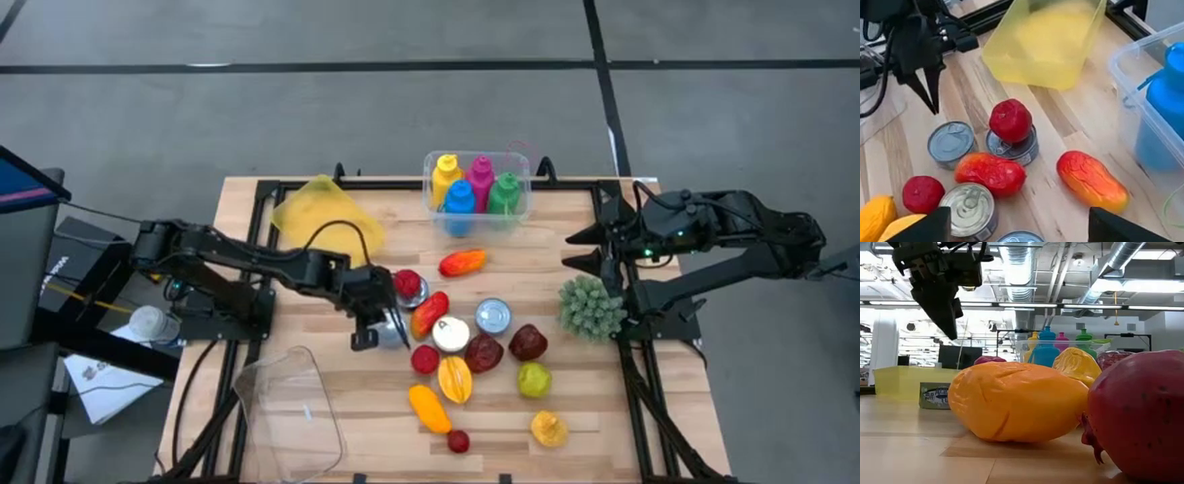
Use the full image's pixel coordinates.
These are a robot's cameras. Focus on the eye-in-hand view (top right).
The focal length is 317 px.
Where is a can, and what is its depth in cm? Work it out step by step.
Location: (952, 143)
Edge pixels: (934, 159), (968, 125)
Apparent size = √((968 − 934)² + (159 − 125)²) = 48 px
Actual size ≈ 8.5 cm
Distance from the camera = focal length × actual size ÷ apparent size = 317 × 8.5 ÷ 48 = 56.1 cm
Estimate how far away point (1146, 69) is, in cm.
41.9
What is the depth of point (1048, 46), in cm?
67.7
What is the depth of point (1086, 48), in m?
0.595
